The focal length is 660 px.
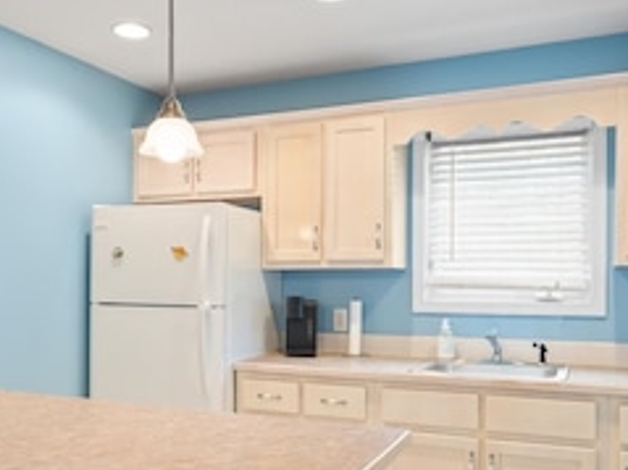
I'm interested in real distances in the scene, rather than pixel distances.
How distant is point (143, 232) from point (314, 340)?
1071mm

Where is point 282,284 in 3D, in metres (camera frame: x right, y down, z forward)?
(-0.21, 0.31, 3.84)

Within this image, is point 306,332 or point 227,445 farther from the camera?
point 306,332

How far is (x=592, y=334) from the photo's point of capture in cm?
328

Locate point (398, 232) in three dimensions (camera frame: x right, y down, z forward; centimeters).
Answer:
(40, 1, 347)

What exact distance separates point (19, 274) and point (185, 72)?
1443 mm

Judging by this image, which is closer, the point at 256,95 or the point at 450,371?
the point at 450,371

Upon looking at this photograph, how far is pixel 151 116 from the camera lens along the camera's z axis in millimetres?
4026

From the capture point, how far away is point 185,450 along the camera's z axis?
1547 mm

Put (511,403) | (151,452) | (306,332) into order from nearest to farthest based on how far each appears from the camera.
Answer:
(151,452) → (511,403) → (306,332)

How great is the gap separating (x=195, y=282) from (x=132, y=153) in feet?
3.71

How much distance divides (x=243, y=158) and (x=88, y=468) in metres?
2.44

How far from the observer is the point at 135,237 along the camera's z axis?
129 inches

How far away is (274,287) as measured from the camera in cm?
379

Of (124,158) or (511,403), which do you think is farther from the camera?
(124,158)

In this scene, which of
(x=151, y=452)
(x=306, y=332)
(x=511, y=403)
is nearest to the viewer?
(x=151, y=452)

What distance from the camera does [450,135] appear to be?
3340 millimetres

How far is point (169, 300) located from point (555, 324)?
189cm

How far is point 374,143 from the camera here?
3.40 metres

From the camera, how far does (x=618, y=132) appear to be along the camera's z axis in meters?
3.05

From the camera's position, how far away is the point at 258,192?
3599 mm

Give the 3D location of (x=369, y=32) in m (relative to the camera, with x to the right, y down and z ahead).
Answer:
(0.23, -0.91, 3.23)

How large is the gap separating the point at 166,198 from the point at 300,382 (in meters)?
1.36
